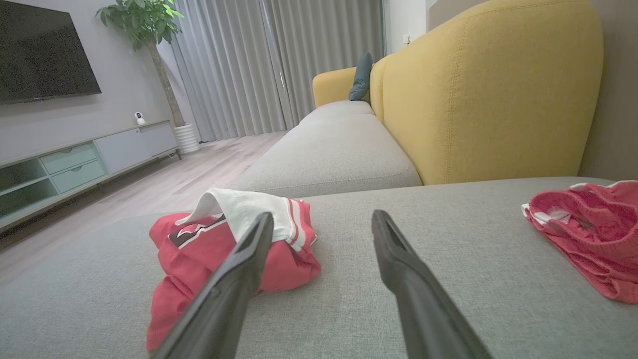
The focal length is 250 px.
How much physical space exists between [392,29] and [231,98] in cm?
246.1

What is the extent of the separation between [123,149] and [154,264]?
8.565 feet

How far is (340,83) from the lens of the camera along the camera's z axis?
2.612 metres

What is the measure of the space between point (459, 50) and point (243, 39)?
374.6cm

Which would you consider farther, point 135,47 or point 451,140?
point 135,47

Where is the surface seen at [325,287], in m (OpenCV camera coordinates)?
(0.006, 0.088, 0.246)

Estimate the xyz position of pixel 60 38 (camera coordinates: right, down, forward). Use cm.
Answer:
(-225.7, -140.2, 198.1)

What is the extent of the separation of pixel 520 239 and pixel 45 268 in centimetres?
72.1

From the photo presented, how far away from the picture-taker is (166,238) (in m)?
0.240

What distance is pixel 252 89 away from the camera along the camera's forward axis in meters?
3.658

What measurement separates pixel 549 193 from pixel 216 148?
11.718ft

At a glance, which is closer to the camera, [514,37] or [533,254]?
[533,254]

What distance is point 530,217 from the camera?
0.934 ft

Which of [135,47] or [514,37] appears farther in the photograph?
[135,47]

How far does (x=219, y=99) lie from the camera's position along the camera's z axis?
377.4cm

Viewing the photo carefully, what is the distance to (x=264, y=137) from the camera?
3.572 metres

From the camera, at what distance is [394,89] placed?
3.492ft

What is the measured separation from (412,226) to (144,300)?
0.332 metres

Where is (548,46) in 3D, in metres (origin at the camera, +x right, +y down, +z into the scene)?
(0.409, -0.273, 0.415)

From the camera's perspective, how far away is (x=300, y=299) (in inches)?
9.42

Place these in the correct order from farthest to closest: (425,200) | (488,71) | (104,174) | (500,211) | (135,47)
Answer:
1. (135,47)
2. (104,174)
3. (488,71)
4. (425,200)
5. (500,211)

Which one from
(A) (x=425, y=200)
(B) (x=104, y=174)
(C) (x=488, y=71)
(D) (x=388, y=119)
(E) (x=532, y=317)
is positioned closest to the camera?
(E) (x=532, y=317)

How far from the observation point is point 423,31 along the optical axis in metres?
1.590
